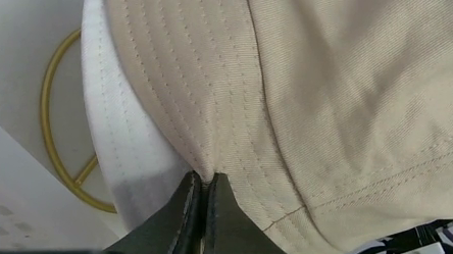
Which is closer to the hand's fingertips, the beige hat at (342,62) or the white brim at (142,169)? Return JSON.
Answer:
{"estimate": "white brim"}
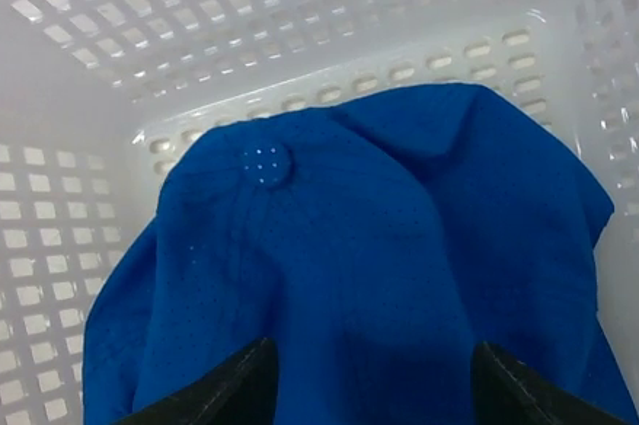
Which is closer to the hand's fingertips, the white lattice basket at (77,48) or the blue cap at (387,230)? Return JSON.
Answer:
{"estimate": "blue cap"}
